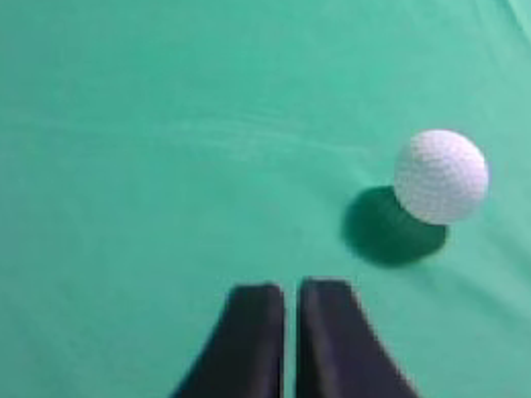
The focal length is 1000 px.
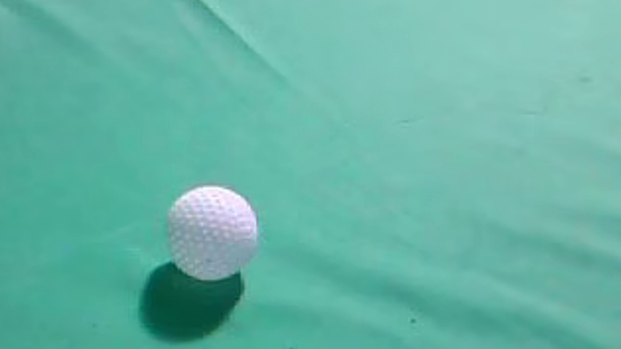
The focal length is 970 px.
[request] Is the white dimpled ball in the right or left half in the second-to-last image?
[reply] Right.
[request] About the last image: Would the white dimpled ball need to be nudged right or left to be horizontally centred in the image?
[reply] Right.
